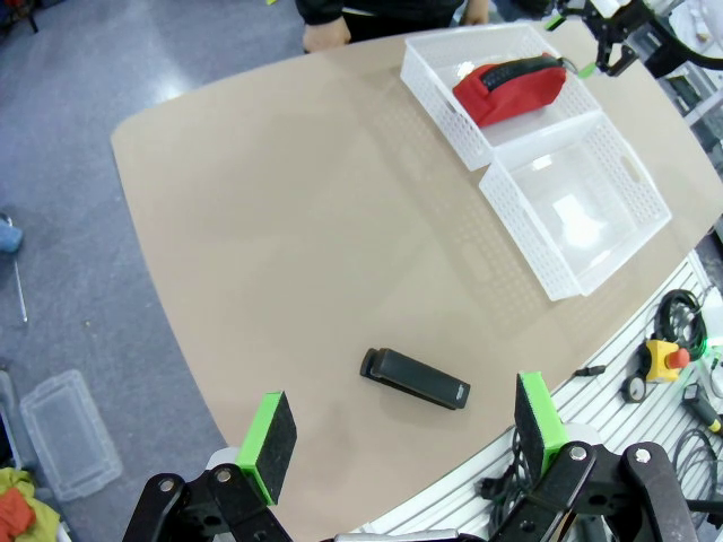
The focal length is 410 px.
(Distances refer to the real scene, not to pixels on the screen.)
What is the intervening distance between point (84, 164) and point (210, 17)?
1007mm

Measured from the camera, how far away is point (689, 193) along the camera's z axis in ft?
2.25

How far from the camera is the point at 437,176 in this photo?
545 millimetres

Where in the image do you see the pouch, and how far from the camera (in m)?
(508, 89), 0.520 m

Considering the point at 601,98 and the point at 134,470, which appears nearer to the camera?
the point at 601,98

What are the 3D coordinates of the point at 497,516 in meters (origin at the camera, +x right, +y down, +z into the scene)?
(0.205, 0.363, 0.528)

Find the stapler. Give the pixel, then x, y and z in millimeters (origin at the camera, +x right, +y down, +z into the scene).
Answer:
[415,378], at (54, 104, 411)

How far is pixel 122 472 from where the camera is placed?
111.0cm

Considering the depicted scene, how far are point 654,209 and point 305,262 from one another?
570 mm

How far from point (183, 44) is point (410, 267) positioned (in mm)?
1864

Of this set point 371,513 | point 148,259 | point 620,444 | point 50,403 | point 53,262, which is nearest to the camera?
point 371,513

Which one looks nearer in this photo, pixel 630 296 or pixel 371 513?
pixel 371 513

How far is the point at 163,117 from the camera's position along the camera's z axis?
49.1 cm

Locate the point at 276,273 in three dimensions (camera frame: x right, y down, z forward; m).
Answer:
(-0.099, -0.005, 0.462)

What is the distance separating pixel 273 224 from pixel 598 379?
62.1 cm

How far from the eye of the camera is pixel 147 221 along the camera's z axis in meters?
0.45

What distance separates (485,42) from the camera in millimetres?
596

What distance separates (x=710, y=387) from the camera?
0.69 metres

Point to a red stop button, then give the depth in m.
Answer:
(671, 359), 0.615 m

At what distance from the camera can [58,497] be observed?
101.0cm
